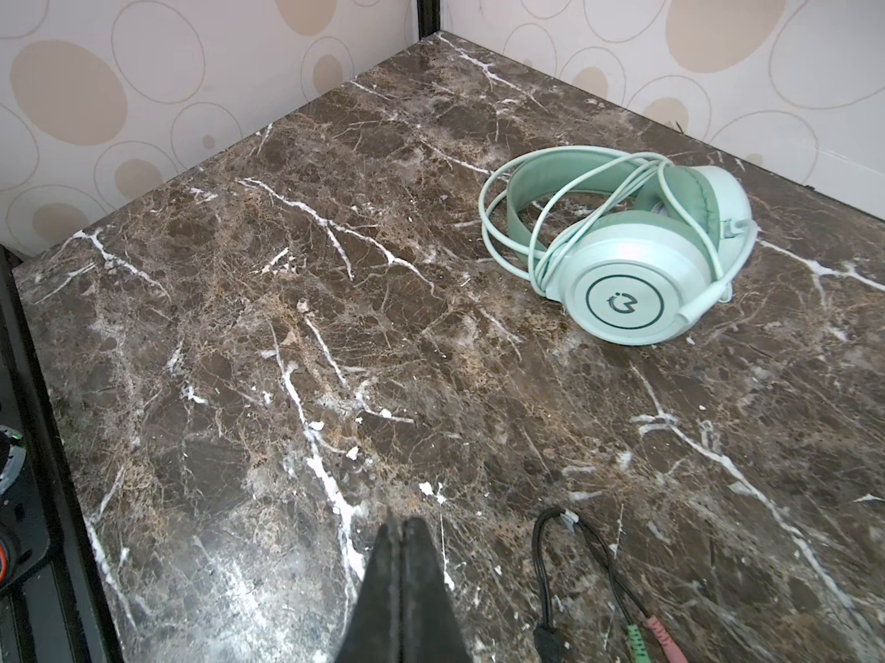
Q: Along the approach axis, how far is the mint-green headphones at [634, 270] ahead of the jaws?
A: That'd be 0.184 metres.
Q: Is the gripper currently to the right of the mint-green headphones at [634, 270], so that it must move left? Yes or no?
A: No
